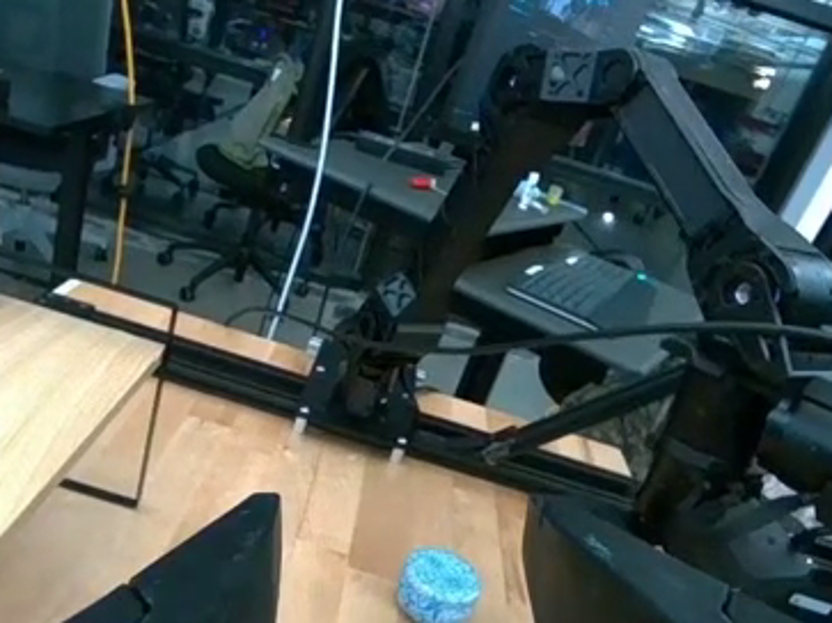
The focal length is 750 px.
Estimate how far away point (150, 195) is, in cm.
351.0
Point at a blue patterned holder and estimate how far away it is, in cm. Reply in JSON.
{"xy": [441, 587], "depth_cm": 56.6}
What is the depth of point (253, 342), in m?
0.918
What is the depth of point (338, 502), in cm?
69.1
